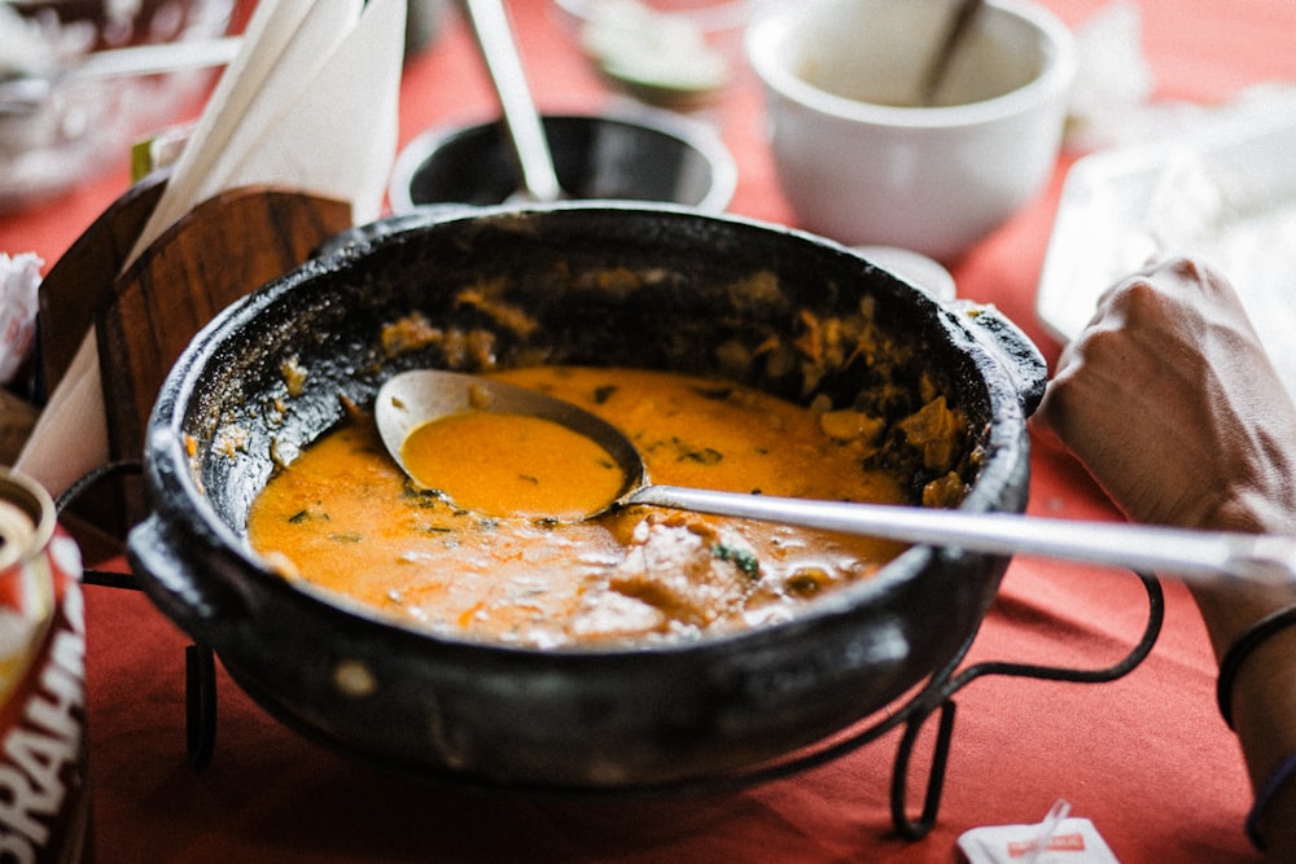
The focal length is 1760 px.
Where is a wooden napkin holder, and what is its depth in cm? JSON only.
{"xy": [162, 307], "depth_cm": 63.6}
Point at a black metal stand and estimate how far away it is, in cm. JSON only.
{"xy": [811, 758], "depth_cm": 49.7}
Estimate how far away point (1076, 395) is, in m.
0.596
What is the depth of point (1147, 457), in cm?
58.3
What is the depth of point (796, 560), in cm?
58.1
